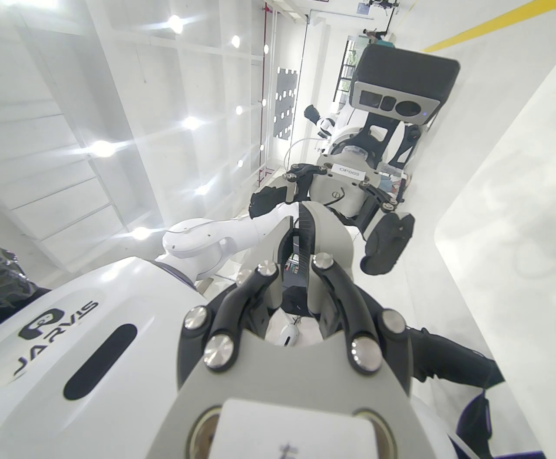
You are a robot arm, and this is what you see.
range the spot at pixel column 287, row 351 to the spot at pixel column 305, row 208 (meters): 0.07
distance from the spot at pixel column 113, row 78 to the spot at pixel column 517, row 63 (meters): 4.89
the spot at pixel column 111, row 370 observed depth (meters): 0.21
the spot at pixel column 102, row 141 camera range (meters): 3.24
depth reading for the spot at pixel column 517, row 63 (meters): 1.26
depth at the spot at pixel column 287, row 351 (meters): 0.06
